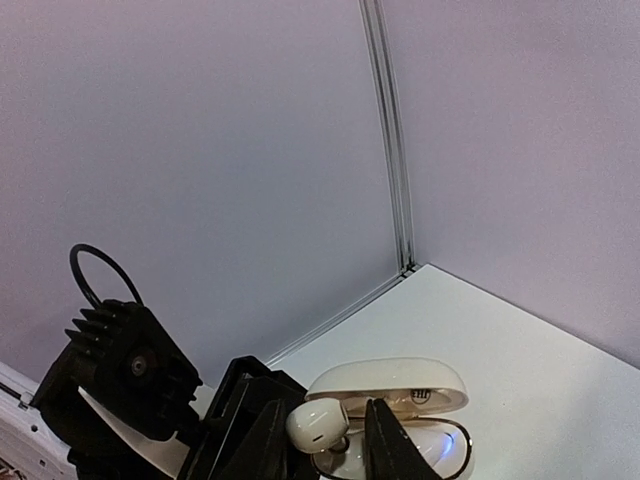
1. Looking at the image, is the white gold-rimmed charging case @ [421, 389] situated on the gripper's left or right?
The side of the gripper that the white gold-rimmed charging case is on is the right.
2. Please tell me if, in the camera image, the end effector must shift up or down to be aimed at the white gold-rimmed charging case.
Pointing the TCP at the white gold-rimmed charging case means moving it in the image up.
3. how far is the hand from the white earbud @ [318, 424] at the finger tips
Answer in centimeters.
The white earbud @ [318, 424] lies roughly 1.2 cm from the fingertips.
